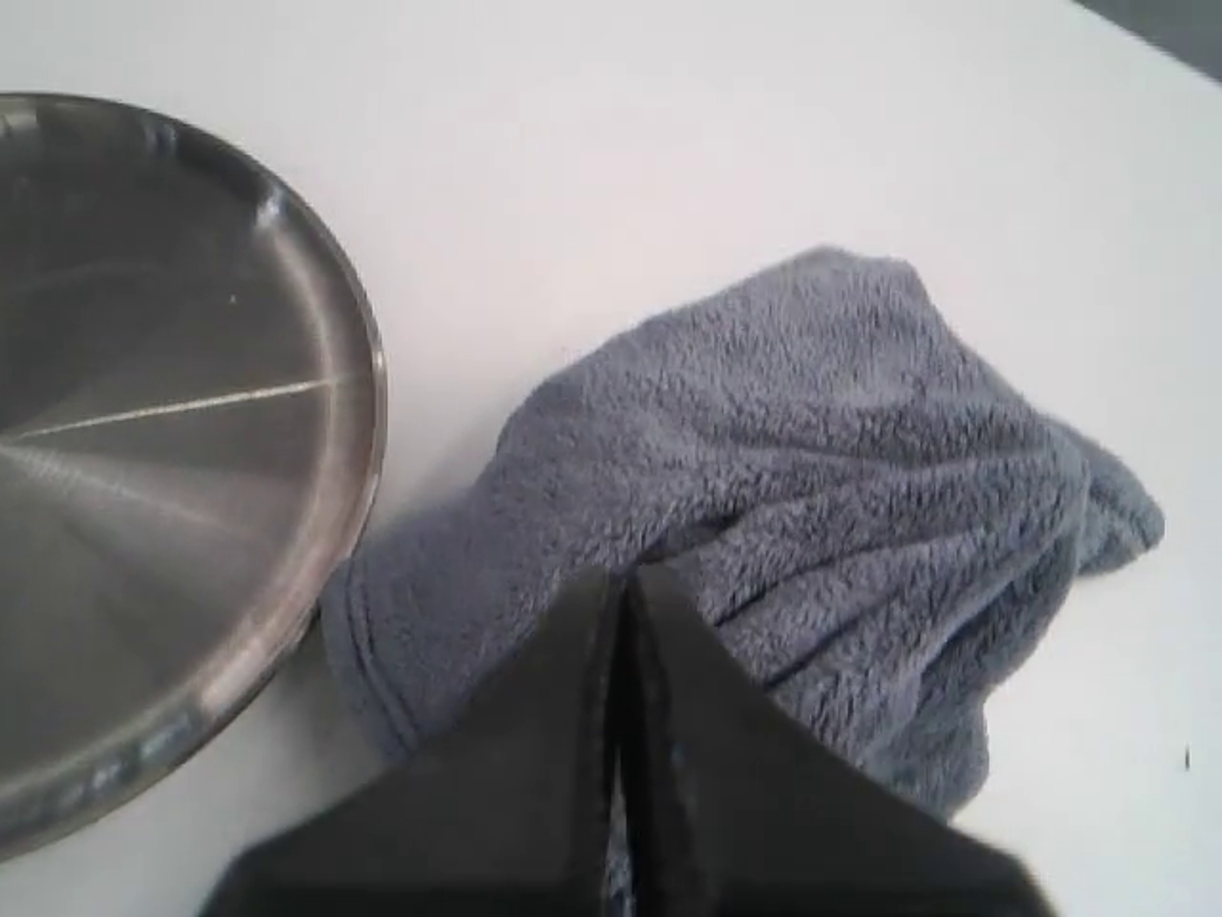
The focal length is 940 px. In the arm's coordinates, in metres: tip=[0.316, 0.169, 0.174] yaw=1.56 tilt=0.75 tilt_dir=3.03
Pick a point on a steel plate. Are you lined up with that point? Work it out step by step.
Steel plate: pixel (193, 354)
Where the gripper would land if it went straight down: (542, 756)
Error right in the picture ≈ -0.125 m
Error up in the picture ≈ 0.130 m
Picture right, in the arm's axes = (cos(yaw), sin(yaw)) = (cos(1.56), sin(1.56)) = (0.011, 1.000)
Picture up, in the arm's axes = (-sin(yaw), cos(yaw)) = (-1.000, 0.011)
Move = error right * picture right + error up * picture up = -0.125 * (0.011, 1.000) + 0.130 * (-1.000, 0.011) = (-0.131, -0.124) m
Target = tip + move = (0.316, 0.169) + (-0.131, -0.124) = (0.185, 0.045) m
Length of the move = sqrt((-0.131)^2 + (-0.124)^2) = 0.180 m
Lined up (within 0.02 m)? 0.180 >= 0.02, so no
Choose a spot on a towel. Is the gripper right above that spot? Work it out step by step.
Towel: pixel (875, 520)
Where the gripper would land if it went straight down: (542, 756)
Error right in the picture ≈ 0.064 m
Error up in the picture ≈ 0.044 m
Picture right, in the arm's axes = (cos(yaw), sin(yaw)) = (cos(1.56), sin(1.56)) = (0.011, 1.000)
Picture up, in the arm's axes = (-sin(yaw), cos(yaw)) = (-1.000, 0.011)
Move = error right * picture right + error up * picture up = 0.064 * (0.011, 1.000) + 0.044 * (-1.000, 0.011) = (-0.043, 0.064) m
Target = tip + move = (0.316, 0.169) + (-0.043, 0.064) = (0.273, 0.233) m
Length of the move = sqrt((-0.043)^2 + 0.064^2) = 0.077 m
Lined up (within 0.02 m)? 0.077 >= 0.02, so no
